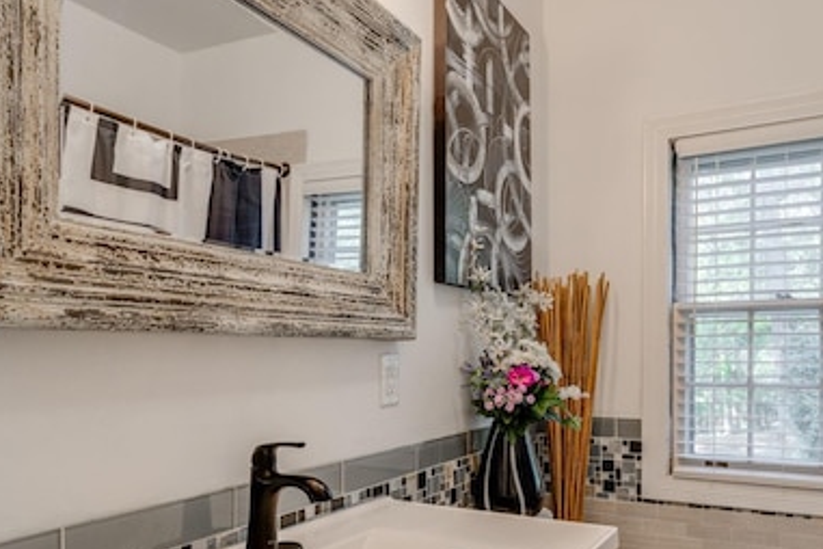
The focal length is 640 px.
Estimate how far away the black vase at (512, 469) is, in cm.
182.2
